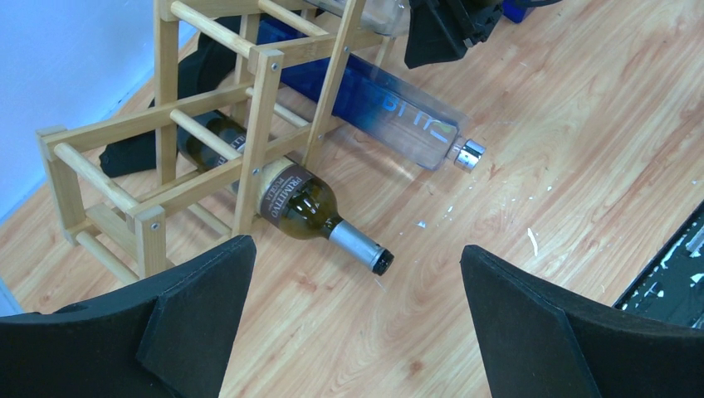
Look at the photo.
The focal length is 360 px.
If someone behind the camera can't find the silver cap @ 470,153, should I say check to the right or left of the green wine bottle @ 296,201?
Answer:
Right.
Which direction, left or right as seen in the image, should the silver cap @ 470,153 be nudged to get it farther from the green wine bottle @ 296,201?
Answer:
Right.
